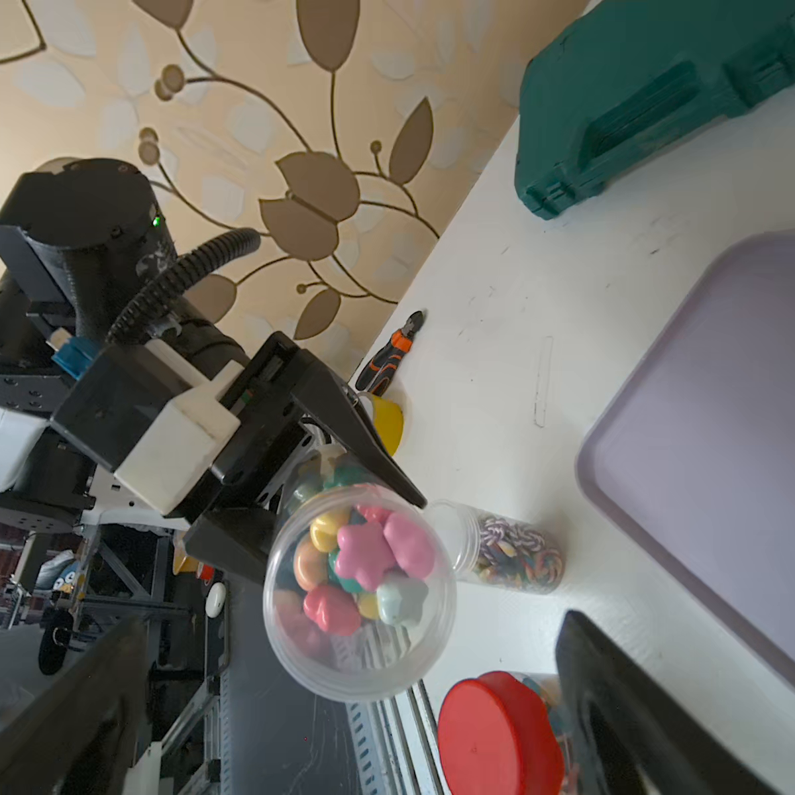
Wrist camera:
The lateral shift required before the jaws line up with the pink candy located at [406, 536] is 2.2 cm right.
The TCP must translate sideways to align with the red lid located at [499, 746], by 8.6 cm right.
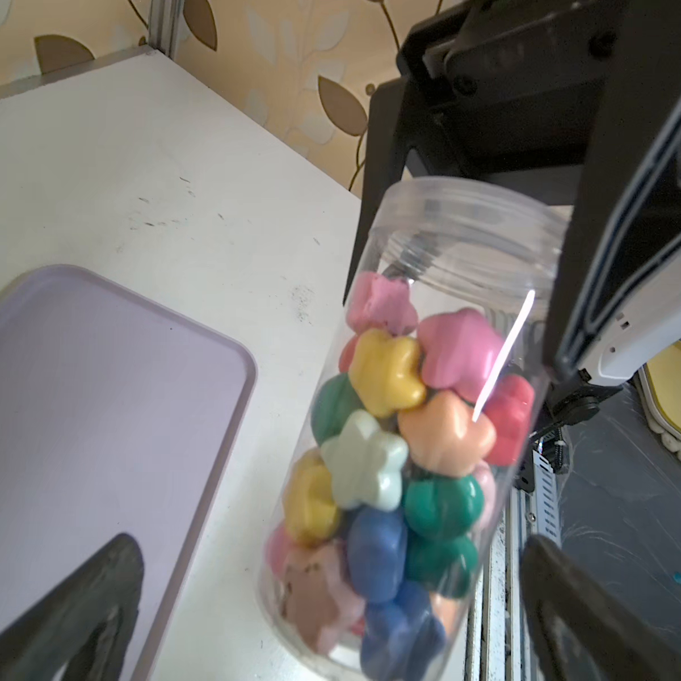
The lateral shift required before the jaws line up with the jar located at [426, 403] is 2.6 cm right.
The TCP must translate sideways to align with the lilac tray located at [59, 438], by 21.1 cm left.
